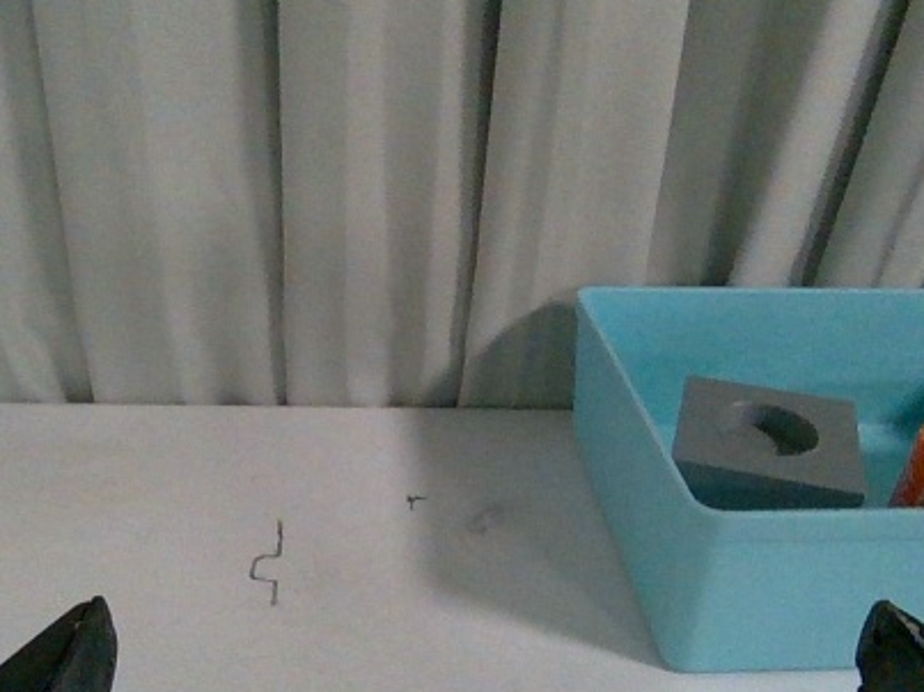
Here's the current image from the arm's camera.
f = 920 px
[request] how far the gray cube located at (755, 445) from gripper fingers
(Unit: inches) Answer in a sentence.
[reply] I estimate 15.5 inches.
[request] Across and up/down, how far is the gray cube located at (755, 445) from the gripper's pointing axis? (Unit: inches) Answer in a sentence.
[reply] It's 6.9 inches right and 6.6 inches down.
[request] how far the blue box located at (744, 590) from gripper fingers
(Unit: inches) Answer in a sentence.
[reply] I estimate 13.2 inches.
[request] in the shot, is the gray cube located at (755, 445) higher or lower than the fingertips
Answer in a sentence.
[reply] In the shot, the gray cube located at (755, 445) appears higher than the fingertips.
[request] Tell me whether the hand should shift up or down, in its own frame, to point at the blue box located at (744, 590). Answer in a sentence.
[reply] Shift down.
